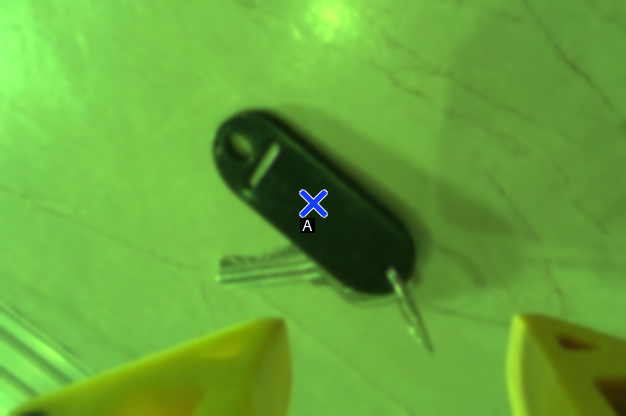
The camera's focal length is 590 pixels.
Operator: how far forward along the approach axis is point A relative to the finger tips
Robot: 3.0 cm
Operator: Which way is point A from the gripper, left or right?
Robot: Left
